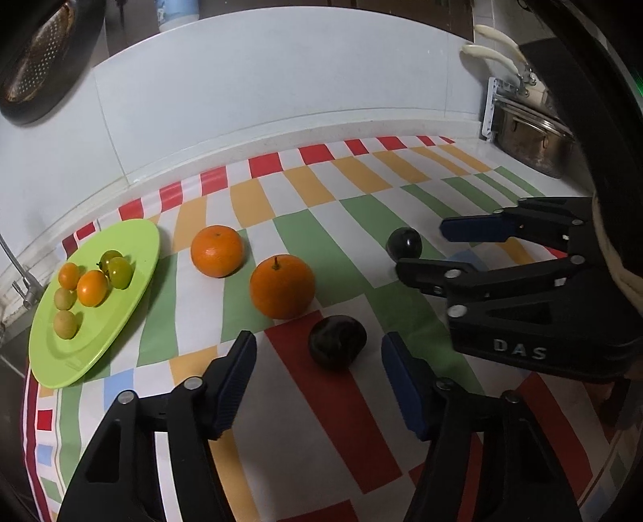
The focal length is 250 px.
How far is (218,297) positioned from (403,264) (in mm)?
127

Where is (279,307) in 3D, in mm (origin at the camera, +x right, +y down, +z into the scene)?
(-22, 19, 137)

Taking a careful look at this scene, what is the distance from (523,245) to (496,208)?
66 mm

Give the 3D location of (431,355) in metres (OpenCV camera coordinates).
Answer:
(0.065, 0.047, 0.126)

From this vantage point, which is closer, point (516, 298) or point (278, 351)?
point (516, 298)

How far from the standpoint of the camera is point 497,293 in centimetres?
8.1

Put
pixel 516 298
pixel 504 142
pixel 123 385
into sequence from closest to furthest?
pixel 516 298 → pixel 123 385 → pixel 504 142

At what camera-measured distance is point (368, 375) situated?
12.3 centimetres

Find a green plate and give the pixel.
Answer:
(60, 357)

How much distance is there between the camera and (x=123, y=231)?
0.225 m

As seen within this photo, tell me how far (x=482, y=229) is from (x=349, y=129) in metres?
0.284

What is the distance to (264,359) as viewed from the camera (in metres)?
0.134

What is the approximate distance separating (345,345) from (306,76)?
352mm

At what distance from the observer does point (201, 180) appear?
0.293m

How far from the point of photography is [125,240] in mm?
218

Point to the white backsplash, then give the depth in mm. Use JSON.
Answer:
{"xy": [281, 80], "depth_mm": 263}

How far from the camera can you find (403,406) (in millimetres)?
79

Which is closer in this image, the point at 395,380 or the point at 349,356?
the point at 395,380

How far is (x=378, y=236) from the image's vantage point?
0.658ft

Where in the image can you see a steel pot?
(531,137)

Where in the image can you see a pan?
(36,72)
